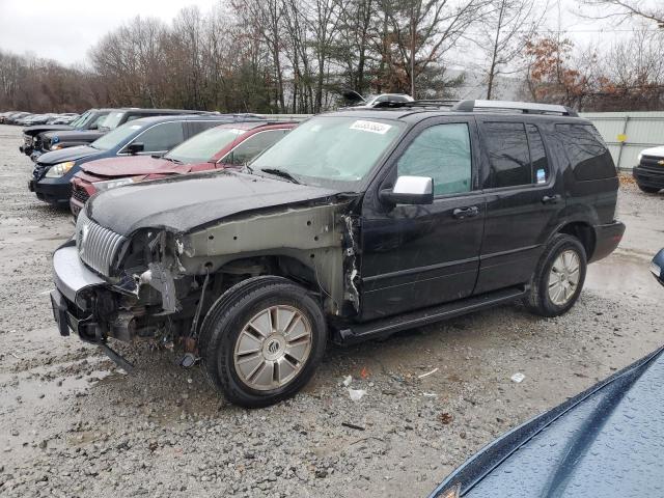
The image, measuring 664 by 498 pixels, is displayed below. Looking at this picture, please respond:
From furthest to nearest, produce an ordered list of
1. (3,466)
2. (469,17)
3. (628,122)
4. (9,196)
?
(469,17) → (628,122) → (9,196) → (3,466)

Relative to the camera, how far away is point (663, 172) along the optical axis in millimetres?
12961

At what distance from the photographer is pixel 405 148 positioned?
3.75m

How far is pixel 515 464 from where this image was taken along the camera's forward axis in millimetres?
1721

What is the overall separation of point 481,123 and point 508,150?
0.36 meters

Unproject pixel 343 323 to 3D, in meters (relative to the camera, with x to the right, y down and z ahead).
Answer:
(0.08, 0.53, 3.73)

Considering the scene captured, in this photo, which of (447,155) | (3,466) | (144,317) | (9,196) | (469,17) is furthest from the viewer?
(469,17)

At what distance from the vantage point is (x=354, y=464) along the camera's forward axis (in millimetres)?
2912

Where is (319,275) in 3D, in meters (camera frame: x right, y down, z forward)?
(-0.09, 0.18, 3.57)

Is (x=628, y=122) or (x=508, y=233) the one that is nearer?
(x=508, y=233)

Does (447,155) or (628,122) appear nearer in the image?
(447,155)

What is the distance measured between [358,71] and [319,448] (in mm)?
26500

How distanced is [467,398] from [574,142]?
2.77m

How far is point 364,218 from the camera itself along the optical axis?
351cm

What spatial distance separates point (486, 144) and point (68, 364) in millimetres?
3641

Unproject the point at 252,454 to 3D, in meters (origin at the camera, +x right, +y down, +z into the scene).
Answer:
(-0.45, 1.16, 2.96)

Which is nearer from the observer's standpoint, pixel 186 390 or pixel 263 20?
pixel 186 390

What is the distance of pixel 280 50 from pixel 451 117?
3112cm

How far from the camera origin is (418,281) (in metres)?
3.88

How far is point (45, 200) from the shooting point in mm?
9094

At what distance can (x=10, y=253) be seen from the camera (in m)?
6.87

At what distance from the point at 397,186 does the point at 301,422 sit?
1625mm

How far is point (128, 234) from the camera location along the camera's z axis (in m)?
3.10
